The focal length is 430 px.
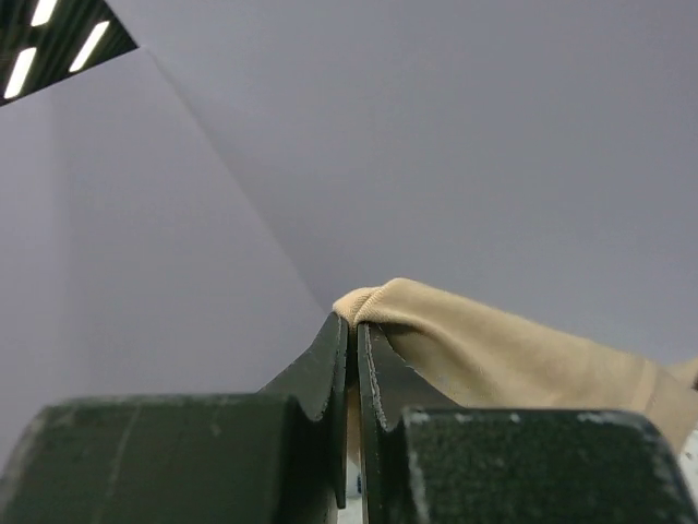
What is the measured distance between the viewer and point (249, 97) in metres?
0.770

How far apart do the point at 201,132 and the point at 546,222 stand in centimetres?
69.8

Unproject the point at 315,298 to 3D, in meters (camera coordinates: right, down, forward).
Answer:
(-0.105, 0.074, 1.073)

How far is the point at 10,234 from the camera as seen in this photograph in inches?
26.65

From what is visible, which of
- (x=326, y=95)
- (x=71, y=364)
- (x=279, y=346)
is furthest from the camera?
(x=279, y=346)

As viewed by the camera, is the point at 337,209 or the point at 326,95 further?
the point at 337,209

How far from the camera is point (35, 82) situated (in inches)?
103.25

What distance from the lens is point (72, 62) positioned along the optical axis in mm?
2686

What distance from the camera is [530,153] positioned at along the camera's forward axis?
0.558m

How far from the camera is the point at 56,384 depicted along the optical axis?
712 mm

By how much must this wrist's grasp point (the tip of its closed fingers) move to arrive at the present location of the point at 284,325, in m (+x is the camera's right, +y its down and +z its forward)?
(-0.172, 0.116, 0.863)

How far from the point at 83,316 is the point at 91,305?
0.022 meters

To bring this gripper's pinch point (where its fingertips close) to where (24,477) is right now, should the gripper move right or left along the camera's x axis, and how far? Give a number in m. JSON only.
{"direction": "left", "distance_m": 0.023}

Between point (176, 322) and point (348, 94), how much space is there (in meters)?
0.542

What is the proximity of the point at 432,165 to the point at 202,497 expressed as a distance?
2.161 feet

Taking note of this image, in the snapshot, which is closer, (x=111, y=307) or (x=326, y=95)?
(x=326, y=95)

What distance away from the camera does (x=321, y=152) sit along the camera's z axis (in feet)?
2.489

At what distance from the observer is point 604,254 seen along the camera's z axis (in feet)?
1.944

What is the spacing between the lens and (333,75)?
2.112 feet

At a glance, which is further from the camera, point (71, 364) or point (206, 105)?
point (206, 105)

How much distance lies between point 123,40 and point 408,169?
9.457 ft

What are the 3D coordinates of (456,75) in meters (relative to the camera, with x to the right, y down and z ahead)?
(0.126, -0.246, 0.545)

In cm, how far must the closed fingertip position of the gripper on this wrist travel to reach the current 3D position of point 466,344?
3.9

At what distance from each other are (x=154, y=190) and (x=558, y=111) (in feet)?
2.337

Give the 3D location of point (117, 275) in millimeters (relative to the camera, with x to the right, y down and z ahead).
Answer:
(-440, 13, 778)

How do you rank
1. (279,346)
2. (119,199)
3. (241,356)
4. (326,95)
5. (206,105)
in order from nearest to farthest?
(326,95), (119,199), (206,105), (241,356), (279,346)

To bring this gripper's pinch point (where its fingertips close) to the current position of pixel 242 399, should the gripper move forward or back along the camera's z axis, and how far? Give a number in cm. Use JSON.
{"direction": "back", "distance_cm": 11.6}
